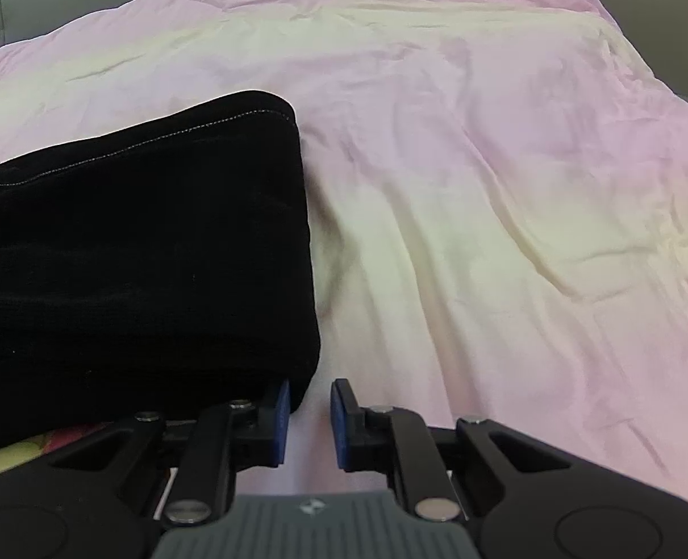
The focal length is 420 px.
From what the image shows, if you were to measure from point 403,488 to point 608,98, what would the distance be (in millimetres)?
384

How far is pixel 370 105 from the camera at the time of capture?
29.3 cm

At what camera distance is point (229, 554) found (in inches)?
1.82

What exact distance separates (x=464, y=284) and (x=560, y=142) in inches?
6.02

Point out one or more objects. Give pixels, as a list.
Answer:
- pants (91,274)

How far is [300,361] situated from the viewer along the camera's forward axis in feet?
0.435

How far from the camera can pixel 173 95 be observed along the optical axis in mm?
334

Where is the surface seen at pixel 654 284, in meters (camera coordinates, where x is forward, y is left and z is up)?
(0.176, -0.162, -0.002)

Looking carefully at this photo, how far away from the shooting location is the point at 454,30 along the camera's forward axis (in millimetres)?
415

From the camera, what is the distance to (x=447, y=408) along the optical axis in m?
0.143

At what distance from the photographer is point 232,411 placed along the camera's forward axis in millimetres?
93

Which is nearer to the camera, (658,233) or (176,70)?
(658,233)

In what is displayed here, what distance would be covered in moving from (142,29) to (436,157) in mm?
576

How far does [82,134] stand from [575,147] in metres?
0.398

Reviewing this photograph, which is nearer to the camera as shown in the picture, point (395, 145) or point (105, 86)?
point (395, 145)

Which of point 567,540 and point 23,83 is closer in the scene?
point 567,540

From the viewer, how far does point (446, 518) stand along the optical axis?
0.055 metres

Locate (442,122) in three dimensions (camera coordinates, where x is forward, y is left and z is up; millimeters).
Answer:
(271, -69, 108)
